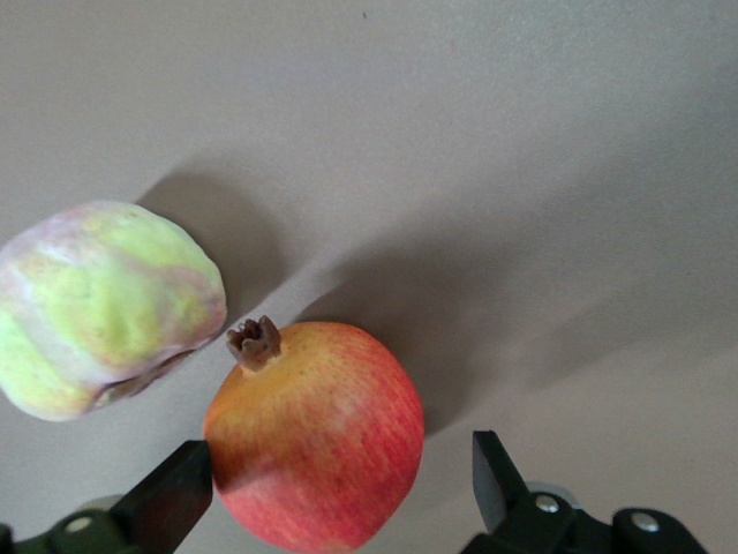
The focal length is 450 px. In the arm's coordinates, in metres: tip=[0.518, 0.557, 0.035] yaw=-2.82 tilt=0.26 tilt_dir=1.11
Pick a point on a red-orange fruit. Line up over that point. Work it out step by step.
Red-orange fruit: at (314, 434)
Going straight down, the gripper lands at: (342, 441)
Error right in the image ≈ -0.001 m
Error up in the image ≈ 0.023 m
Image right, in the arm's axes = (cos(yaw), sin(yaw)) = (cos(-2.82), sin(-2.82)) = (-0.949, -0.316)
Image up, in the arm's axes = (-sin(yaw), cos(yaw)) = (0.316, -0.949)
Move = error right · image right + error up · image up = -0.001 · (-0.949, -0.316) + 0.023 · (0.316, -0.949) = (0.008, -0.022) m
New position = tip + move = (0.518, 0.557) + (0.008, -0.022) = (0.526, 0.535) m
Length of the move = √(0.008² + (-0.022)²) = 0.023 m
Lined up before the move (within 0.02 m)? 0.023 ≥ 0.02, so no
